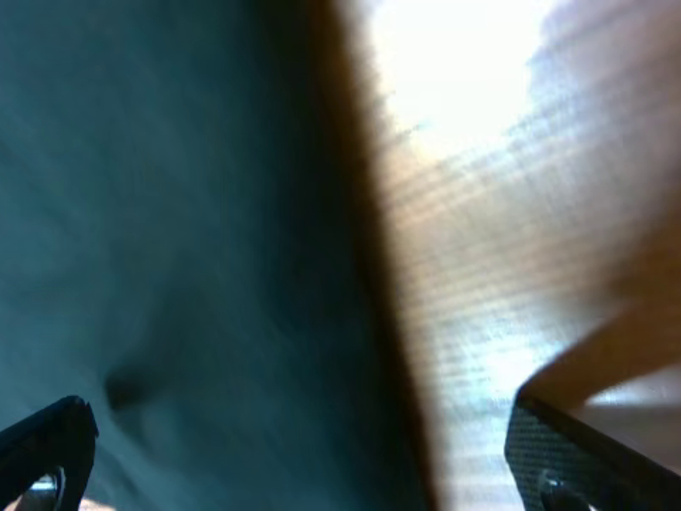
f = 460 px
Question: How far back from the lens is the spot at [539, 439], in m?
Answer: around 0.087 m

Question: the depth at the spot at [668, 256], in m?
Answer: around 0.078 m

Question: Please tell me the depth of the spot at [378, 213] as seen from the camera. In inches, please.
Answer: around 3.8 in

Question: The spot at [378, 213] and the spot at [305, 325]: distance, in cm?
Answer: around 3.2 cm

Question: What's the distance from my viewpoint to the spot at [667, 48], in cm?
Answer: around 6.8 cm

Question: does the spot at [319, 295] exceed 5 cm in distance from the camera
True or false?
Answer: true

